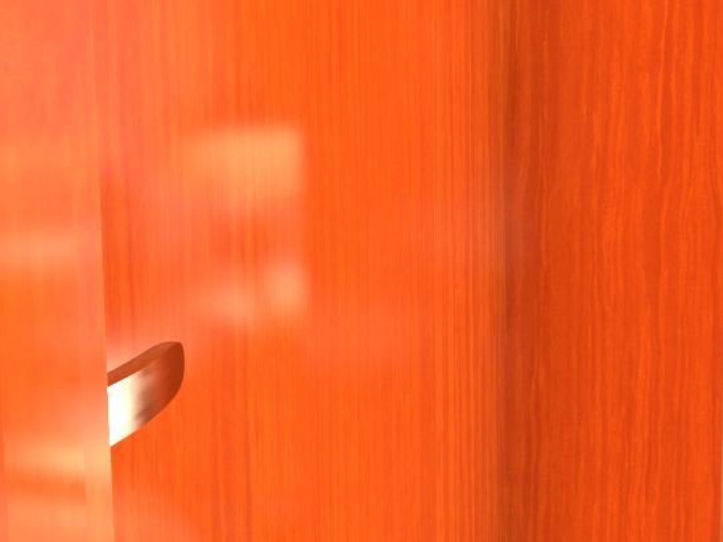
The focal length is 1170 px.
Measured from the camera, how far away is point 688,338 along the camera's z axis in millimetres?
1669

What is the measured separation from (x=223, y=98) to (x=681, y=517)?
1108 millimetres

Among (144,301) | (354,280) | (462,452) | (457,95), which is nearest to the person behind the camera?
(144,301)

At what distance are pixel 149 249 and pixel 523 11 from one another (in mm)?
977

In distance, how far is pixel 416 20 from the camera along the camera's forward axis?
1.32 meters

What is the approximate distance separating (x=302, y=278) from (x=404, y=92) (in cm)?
32

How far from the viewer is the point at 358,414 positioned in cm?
123

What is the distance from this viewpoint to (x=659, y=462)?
1722 mm

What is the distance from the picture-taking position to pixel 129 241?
82cm

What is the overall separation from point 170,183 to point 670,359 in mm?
1029

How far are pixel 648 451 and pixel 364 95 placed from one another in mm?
811

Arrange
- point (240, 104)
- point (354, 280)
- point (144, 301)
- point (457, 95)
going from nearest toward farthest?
point (144, 301) → point (240, 104) → point (354, 280) → point (457, 95)

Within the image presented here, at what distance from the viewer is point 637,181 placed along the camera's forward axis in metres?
1.65

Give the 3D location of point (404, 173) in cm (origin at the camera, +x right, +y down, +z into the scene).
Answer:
(5, -11, 132)

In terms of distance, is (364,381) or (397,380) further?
(397,380)

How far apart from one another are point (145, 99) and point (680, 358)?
1080mm

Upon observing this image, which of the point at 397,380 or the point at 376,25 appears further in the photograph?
the point at 397,380

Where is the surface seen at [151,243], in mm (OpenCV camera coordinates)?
(-148, -20, 843)

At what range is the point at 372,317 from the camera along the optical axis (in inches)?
49.3

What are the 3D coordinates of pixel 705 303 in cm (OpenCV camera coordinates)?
(49, 5, 165)

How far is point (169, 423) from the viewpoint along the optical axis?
0.88 meters

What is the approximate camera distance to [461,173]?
59.8 inches

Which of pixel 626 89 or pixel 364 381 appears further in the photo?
pixel 626 89
